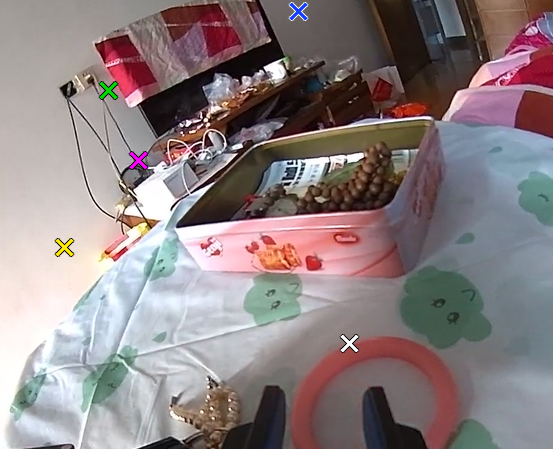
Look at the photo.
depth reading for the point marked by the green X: 1.4 m.
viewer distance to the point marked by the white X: 0.2 m.
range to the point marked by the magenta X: 1.6 m.
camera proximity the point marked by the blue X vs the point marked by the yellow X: The point marked by the yellow X.
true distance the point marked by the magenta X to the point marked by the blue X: 1.4 m.
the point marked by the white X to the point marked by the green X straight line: 1.6 m.
